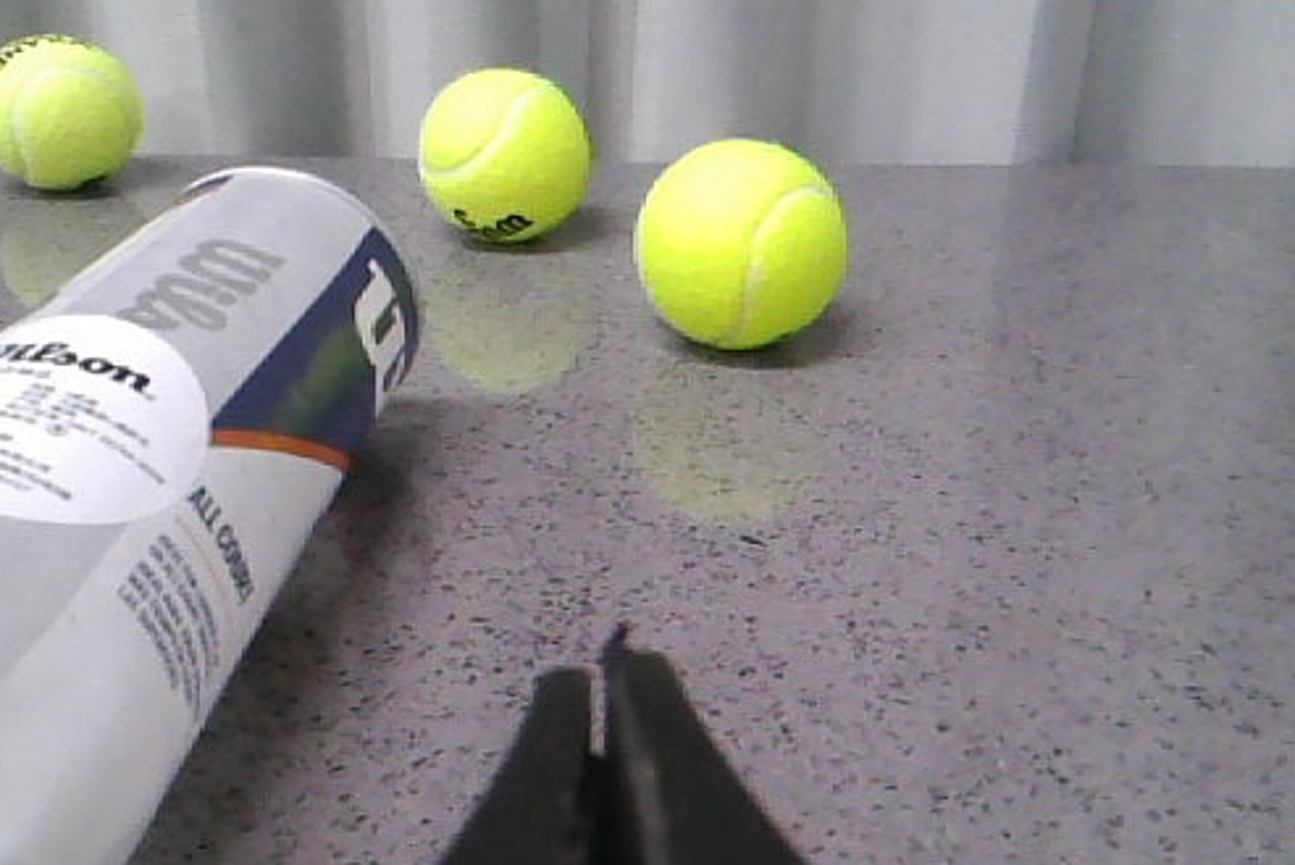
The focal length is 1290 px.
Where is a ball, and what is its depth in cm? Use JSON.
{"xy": [56, 103], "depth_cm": 55.2}
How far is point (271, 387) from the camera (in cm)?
25.6
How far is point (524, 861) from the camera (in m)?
0.08
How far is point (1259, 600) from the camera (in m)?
0.30
